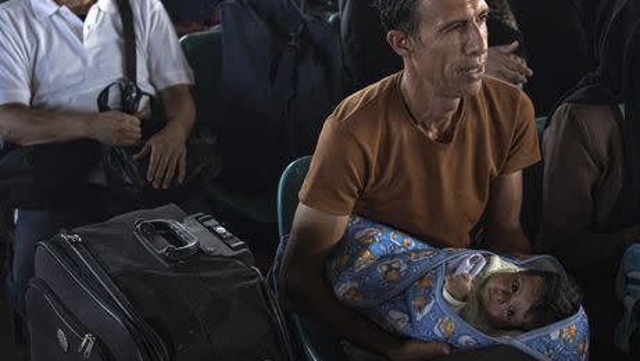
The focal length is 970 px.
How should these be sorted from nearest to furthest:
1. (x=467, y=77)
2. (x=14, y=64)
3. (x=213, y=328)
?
(x=213, y=328)
(x=467, y=77)
(x=14, y=64)

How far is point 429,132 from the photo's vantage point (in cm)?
216

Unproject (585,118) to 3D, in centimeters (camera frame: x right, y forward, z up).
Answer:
(62, 224, 15)

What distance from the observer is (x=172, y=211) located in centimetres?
207

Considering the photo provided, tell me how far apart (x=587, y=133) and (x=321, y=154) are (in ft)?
2.16

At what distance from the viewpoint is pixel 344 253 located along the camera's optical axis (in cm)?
201

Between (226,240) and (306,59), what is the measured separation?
4.25 feet

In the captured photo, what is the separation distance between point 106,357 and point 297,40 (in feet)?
5.12

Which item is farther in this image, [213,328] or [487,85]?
[487,85]

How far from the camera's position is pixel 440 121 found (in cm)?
216

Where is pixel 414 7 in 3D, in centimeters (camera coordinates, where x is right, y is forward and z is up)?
(21, 211, 38)

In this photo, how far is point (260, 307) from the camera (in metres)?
1.76

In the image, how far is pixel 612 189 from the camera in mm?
2249

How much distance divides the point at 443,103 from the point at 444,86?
40 mm

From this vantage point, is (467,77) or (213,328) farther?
(467,77)

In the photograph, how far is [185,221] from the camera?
1.98m

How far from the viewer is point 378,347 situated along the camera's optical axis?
1.98 m

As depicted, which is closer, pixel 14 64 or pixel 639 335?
pixel 639 335

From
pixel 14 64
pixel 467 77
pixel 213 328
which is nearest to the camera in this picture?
pixel 213 328

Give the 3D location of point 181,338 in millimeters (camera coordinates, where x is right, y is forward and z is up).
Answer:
(-239, 1703, -273)

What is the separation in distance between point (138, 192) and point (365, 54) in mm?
830

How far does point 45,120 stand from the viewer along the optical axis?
9.60 feet

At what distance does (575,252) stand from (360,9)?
1.26 metres
